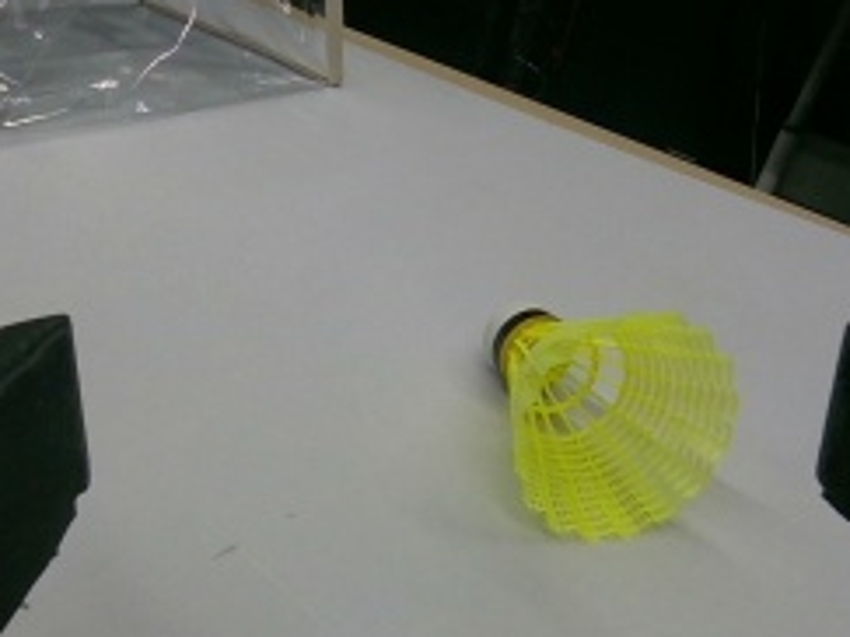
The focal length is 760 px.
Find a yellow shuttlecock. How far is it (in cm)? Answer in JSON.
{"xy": [606, 418], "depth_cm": 23.5}
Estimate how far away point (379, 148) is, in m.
0.418
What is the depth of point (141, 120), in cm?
39.4
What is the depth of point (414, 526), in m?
0.200
